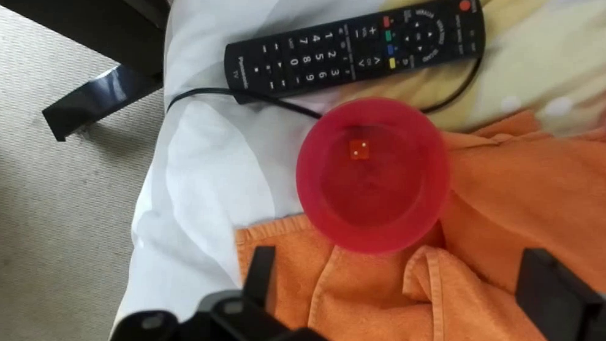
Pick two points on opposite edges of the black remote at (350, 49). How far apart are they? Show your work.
Real size: about 21.3 cm
Edges: (226, 75), (483, 23)
Size in pixels = sqrt((483 - 226)^2 + (75 - 23)^2) = 262 px
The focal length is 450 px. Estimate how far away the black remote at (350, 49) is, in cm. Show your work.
Distance from the camera = focal length * real size / size in pixels = 450 * 21.3 / 262 = 36.6 cm
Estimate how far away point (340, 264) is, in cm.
39.0
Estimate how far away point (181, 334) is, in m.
0.11
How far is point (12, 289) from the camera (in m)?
1.17
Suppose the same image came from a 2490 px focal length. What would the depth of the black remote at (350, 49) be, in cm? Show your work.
Distance from the camera = focal length * real size / size in pixels = 2490 * 21.3 / 262 = 202.4 cm
